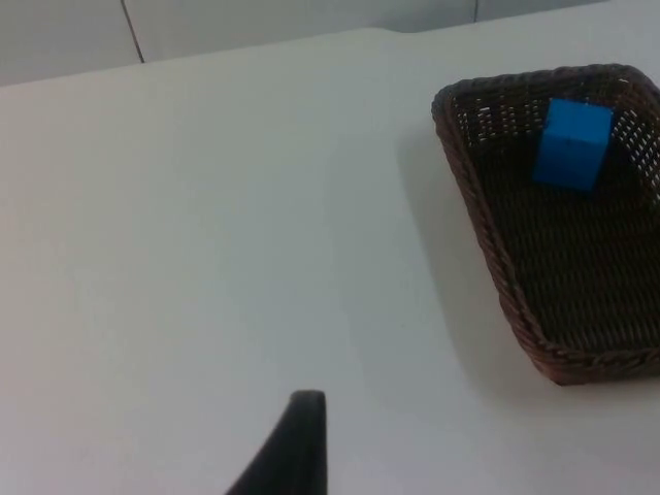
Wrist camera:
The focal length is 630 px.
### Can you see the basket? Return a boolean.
true

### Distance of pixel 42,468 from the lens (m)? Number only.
0.422

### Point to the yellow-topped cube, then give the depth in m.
can't see any yellow-topped cube

